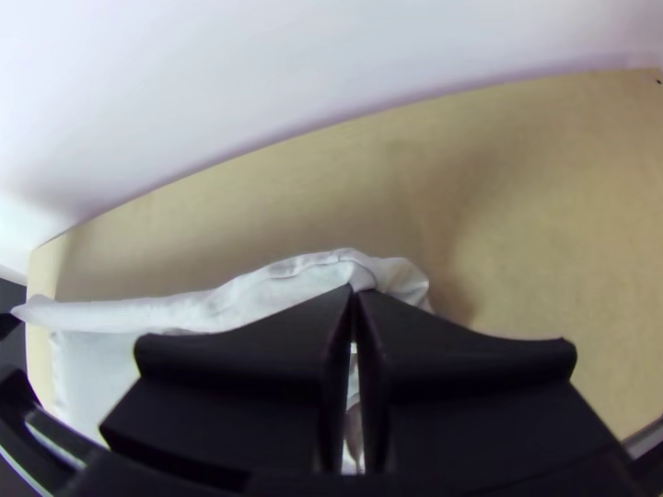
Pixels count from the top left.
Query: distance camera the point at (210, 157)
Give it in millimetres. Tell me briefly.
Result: The range from the camera to the point at (210, 157) is 329 mm.
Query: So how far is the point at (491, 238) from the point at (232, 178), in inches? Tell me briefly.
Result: The estimated distance from the point at (232, 178) to the point at (491, 238) is 9.2 in.
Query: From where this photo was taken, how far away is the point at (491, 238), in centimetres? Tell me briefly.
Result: The distance from the camera to the point at (491, 238) is 19.4 cm.
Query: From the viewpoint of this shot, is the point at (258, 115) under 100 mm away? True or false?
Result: False
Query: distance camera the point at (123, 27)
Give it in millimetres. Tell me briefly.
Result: The point at (123, 27) sits 153 mm from the camera.
